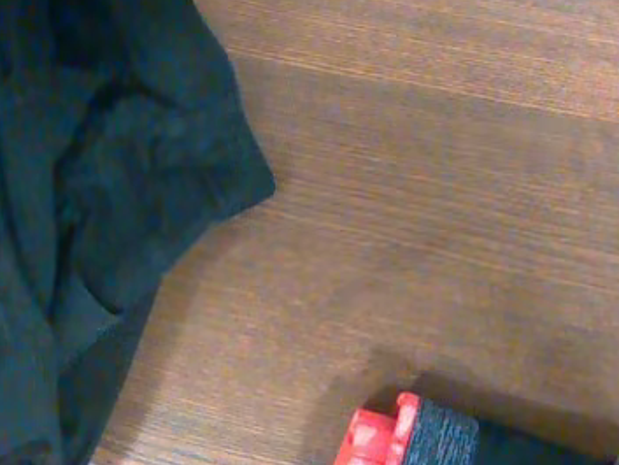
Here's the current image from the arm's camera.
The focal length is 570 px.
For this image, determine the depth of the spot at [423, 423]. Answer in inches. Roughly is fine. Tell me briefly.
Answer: Close to 12 inches.
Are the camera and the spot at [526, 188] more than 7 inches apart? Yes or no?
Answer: yes
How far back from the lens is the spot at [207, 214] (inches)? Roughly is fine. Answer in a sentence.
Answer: It's roughly 13 inches from the lens.
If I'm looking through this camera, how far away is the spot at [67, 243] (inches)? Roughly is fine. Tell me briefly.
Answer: Approximately 12 inches.
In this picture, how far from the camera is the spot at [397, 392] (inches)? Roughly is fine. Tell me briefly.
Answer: Around 13 inches.
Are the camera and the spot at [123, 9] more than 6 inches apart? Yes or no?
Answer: yes
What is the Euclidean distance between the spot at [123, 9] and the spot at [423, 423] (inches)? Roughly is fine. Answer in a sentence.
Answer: It's about 11 inches.
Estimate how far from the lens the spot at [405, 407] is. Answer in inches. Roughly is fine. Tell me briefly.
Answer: Roughly 12 inches from the viewpoint.
